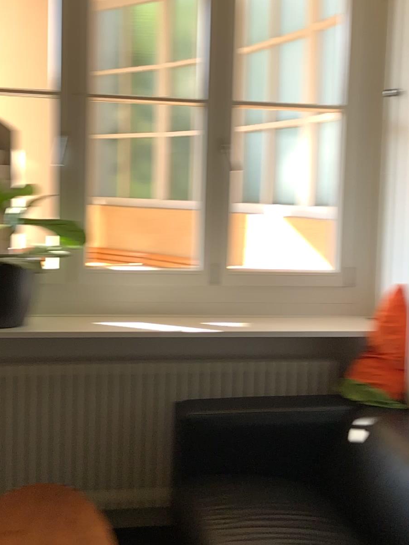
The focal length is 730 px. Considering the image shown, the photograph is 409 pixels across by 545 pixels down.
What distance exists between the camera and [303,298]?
326 cm

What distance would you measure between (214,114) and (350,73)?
67 centimetres

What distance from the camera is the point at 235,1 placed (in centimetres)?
304

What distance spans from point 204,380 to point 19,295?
0.85 m

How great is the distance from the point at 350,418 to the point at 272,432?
0.98 feet

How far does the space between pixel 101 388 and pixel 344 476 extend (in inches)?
41.3

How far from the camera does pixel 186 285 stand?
3.19 metres

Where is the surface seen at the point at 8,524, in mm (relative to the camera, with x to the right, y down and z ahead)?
(-596, 768, 2266)

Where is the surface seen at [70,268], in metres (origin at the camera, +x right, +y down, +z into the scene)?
(-0.56, -0.02, 3.05)

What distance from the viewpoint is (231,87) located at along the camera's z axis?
3.06 meters

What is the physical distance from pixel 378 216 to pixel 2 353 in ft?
5.55

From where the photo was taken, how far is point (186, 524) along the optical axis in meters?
2.33

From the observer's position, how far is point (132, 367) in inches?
120

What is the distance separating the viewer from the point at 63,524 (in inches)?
89.5

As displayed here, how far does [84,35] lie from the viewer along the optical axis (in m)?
3.02

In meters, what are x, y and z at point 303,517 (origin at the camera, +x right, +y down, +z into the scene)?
(0.31, 0.77, 2.31)

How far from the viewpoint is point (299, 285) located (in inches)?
129

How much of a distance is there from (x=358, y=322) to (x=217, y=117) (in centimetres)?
106
